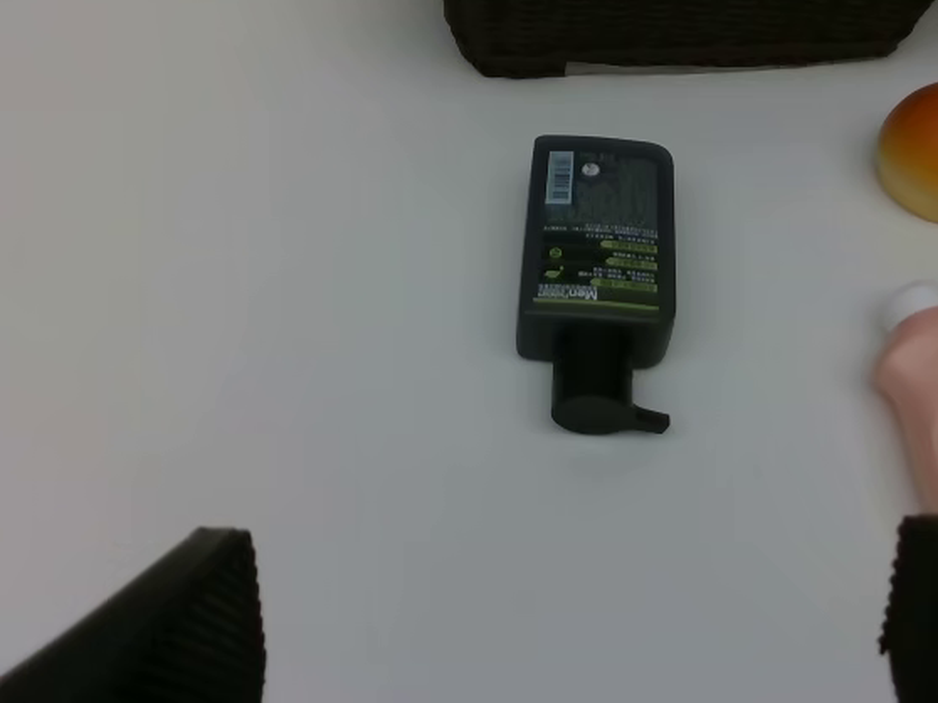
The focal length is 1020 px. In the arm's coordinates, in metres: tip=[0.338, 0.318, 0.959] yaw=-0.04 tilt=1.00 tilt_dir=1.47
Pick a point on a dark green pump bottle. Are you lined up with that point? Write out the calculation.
Dark green pump bottle: pixel (597, 259)
Where the gripper would land if it went straight down: below the picture
Error right in the picture ≈ 0.040 m
Error up in the picture ≈ 0.206 m
Picture right, in the arm's axes = (cos(yaw), sin(yaw)) = (cos(-0.04), sin(-0.04)) = (0.999, -0.040)
Picture up, in the arm's axes = (-sin(yaw), cos(yaw)) = (0.040, 0.999)
Move = error right × picture right + error up × picture up = 0.040 × (0.999, -0.040) + 0.206 × (0.040, 0.999) = (0.048, 0.204) m
New position = tip + move = (0.338, 0.318) + (0.048, 0.204) = (0.386, 0.522) m
Length of the move = √(0.048² + 0.204²) = 0.210 m
Lined up (within 0.02 m)? 0.210 ≥ 0.02, so no
